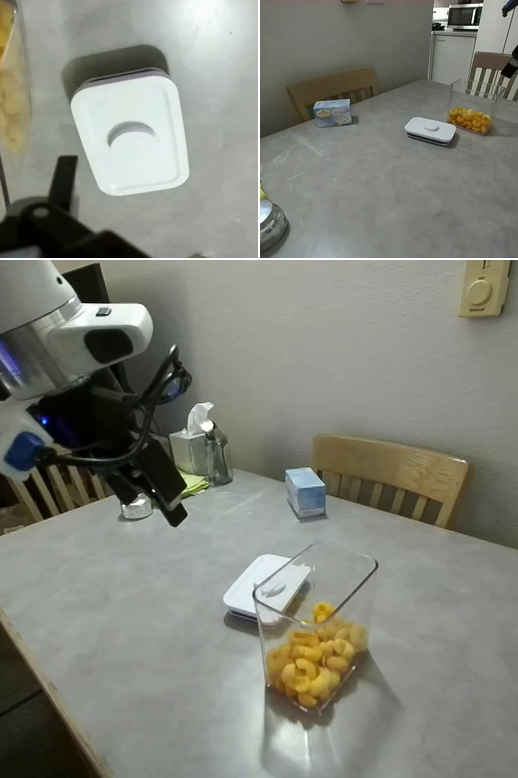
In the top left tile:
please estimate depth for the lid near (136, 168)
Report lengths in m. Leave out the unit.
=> 0.464
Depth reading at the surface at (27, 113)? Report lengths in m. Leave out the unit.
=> 0.425
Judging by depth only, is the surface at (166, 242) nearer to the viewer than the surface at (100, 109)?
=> no
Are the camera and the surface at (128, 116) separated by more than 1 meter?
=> no
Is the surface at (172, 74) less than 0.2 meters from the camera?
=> no
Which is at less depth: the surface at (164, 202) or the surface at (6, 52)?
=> surface at (6, 52)
